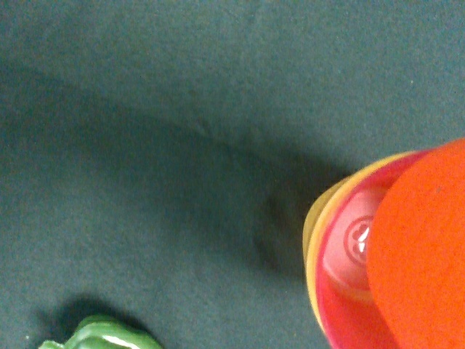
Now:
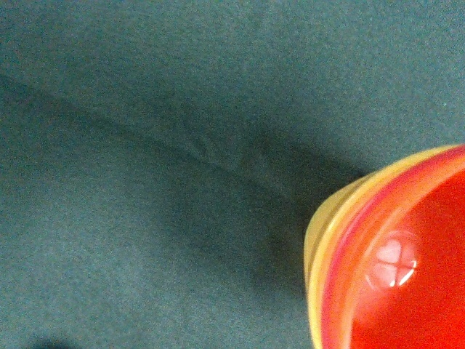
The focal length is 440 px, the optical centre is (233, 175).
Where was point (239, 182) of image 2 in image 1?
[240, 154]
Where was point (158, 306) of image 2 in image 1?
[174, 261]
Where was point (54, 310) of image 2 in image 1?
[86, 268]
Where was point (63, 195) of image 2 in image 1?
[91, 170]
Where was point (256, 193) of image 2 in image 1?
[254, 163]
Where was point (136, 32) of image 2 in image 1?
[148, 30]
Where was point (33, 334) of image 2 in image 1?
[67, 289]
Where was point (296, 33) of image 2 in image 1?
[284, 26]
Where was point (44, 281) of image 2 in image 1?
[77, 243]
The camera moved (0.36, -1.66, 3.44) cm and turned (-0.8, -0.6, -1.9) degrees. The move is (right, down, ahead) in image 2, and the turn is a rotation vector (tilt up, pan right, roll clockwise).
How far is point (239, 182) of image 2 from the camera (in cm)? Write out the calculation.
Match in image 1: (240, 154)
Lens distortion: small
Without the rotation = (240, 154) rotated by (0.8, 0.6, 1.9) degrees = (245, 148)
Shift in y = 148 - 182 = -34 px
Pixels from centre = 148 - 175 = -27 px
Depth = (focal length × move down - pixels from centre × move ahead) / shift = (440 × (-1.66) - (-27) × 3.44) / (-34) = (-730.4 - (-92.88)) / (-34) = -637.52 / (-34) = 18.8 cm
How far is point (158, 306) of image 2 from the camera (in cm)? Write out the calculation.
Match in image 1: (174, 261)
Lens distortion: small
Without the rotation = (174, 261) rotated by (0.8, 0.6, 1.9) degrees = (176, 253)
Shift in y = 253 - 306 = -53 px
Pixels from centre = 253 - 175 = 78 px
Depth = (focal length × move down - pixels from centre × move ahead) / shift = (440 × (-1.66) - 78 × 3.44) / (-53) = (-730.4 - 268.32) / (-53) = -998.72 / (-53) = 18.8 cm
